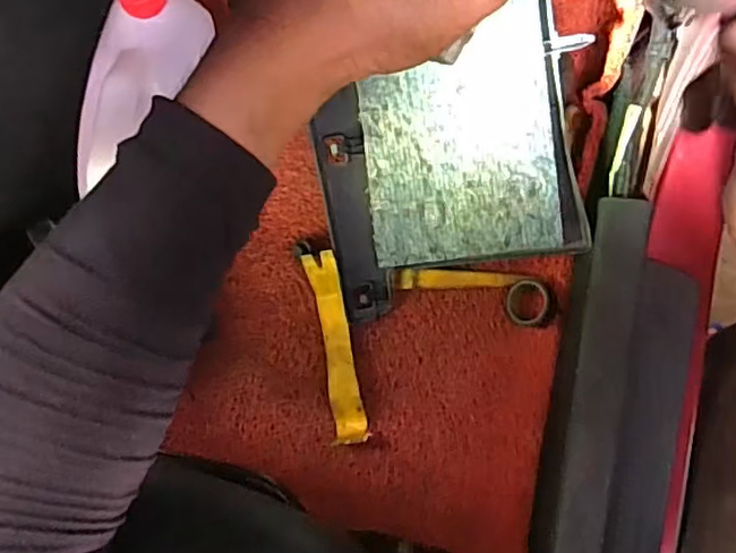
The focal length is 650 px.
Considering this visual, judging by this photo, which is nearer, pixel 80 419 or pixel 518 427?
pixel 80 419

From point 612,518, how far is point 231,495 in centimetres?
33.6

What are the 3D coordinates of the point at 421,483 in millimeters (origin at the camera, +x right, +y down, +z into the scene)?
(48, 184, 581)

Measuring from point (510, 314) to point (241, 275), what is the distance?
0.254m

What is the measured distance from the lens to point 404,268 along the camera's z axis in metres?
0.602

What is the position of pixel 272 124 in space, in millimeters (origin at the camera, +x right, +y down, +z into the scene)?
(-31, -49, 212)

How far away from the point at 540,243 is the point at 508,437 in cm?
17.7

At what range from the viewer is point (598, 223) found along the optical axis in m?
0.555

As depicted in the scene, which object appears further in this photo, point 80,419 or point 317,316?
point 317,316

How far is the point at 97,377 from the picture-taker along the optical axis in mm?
216

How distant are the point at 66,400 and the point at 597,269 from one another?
1.470 ft

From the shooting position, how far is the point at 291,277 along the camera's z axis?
0.615 metres

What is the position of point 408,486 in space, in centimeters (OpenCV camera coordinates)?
(3.6, 18.6, 58.0)

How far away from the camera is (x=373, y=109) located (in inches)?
23.31

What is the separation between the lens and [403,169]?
59.4cm

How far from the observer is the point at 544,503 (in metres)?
0.541

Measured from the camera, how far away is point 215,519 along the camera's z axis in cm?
31.5

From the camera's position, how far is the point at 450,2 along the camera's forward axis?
0.198 meters

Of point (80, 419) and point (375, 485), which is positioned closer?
point (80, 419)

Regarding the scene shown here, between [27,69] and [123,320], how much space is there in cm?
41.5

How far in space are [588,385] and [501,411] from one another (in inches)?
3.67
